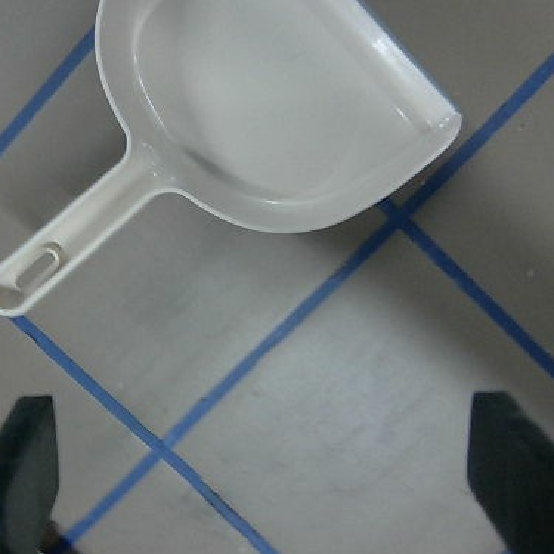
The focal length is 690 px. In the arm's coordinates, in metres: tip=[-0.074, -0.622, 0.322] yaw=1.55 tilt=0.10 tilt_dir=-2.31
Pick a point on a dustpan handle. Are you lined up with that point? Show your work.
Dustpan handle: at (21, 279)
Spot straight below the gripper: (277, 229)
Error right in the image ≈ -0.151 m
Error up in the image ≈ -0.021 m
Image right, in the arm's axes = (cos(yaw), sin(yaw)) = (cos(1.55), sin(1.55)) = (0.021, 1.000)
Image up, in the arm's axes = (-sin(yaw), cos(yaw)) = (-1.000, 0.021)
Move = error right × image right + error up × image up = -0.151 × (0.021, 1.000) + (-0.021) × (-1.000, 0.021) = (0.018, -0.151) m
New position = tip + move = (-0.074, -0.622) + (0.018, -0.151) = (-0.056, -0.773) m
Length of the move = √(0.018² + (-0.151)²) = 0.152 m
Lined up (within 0.02 m)? 0.152 ≥ 0.02, so no
